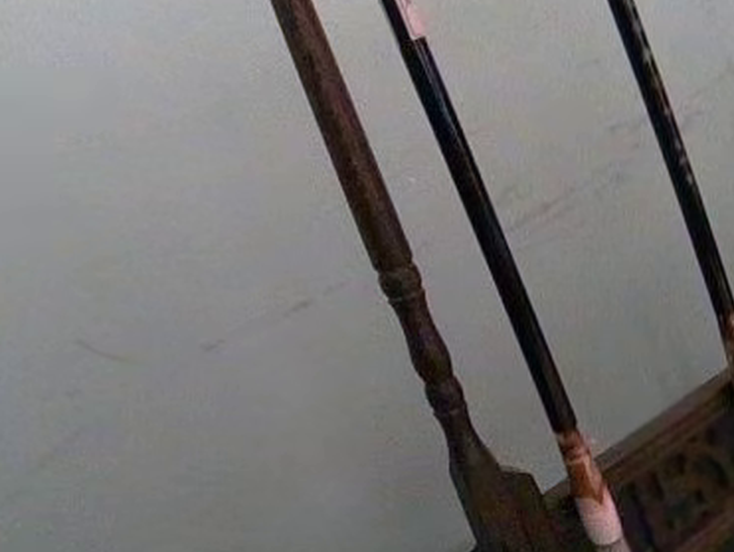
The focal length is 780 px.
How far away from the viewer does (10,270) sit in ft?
1.14

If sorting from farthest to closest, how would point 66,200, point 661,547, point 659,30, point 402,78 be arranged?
point 659,30 → point 402,78 → point 66,200 → point 661,547

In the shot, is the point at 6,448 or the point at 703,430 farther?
the point at 6,448

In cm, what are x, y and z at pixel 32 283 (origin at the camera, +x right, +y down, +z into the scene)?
(-15.1, 0.4, 35.1)

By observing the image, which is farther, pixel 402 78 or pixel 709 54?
pixel 709 54

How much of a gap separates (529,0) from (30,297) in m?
0.29

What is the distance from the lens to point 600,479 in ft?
0.77

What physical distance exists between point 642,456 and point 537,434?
20.8 centimetres

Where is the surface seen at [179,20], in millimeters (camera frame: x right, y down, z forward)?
(-85, -115, 352)

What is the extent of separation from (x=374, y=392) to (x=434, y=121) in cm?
22.6

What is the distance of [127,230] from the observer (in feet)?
1.19

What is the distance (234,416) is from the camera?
396 mm

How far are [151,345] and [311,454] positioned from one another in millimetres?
104

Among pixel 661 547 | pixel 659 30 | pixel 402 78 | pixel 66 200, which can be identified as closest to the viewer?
pixel 661 547

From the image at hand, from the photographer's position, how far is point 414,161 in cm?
40.4

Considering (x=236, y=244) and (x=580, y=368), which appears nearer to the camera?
(x=236, y=244)

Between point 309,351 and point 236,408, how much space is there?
0.154 feet

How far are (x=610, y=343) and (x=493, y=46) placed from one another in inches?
7.46

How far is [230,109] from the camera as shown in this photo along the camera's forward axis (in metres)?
0.37

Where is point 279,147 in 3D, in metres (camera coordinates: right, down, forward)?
(-0.042, -0.062, 0.379)

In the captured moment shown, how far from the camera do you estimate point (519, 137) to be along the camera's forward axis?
1.389 feet

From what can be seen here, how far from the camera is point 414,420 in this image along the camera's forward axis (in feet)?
1.41

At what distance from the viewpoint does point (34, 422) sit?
36.3 centimetres
